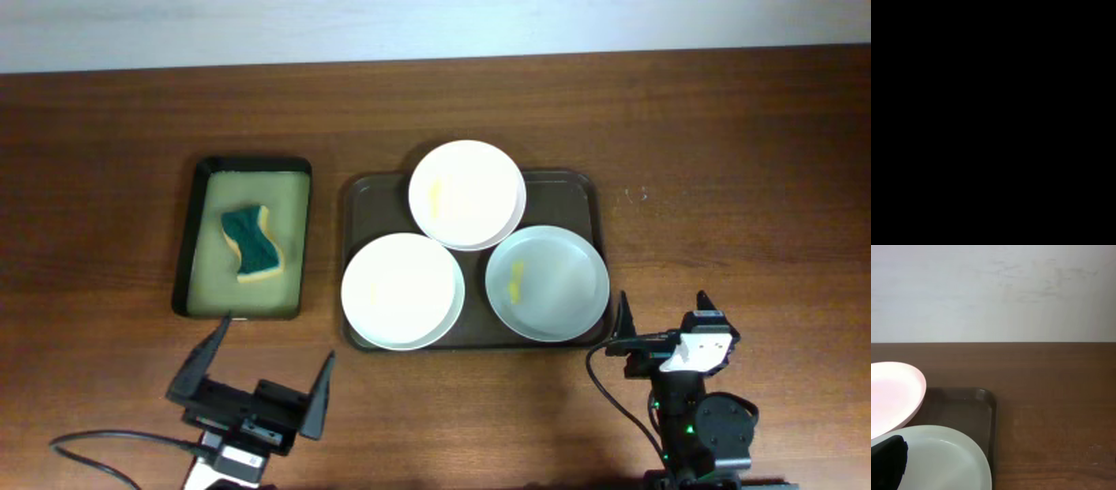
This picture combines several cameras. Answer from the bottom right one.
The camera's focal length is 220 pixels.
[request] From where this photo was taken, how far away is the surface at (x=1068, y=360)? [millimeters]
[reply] 519 millimeters
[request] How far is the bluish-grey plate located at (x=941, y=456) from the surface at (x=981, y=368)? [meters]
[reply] 0.239 meters
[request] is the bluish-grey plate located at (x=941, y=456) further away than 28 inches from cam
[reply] No
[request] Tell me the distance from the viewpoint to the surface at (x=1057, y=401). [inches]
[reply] 15.2 inches
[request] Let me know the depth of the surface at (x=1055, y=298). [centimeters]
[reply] 56.0 centimeters
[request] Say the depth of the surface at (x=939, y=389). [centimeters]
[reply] 41.8 centimeters
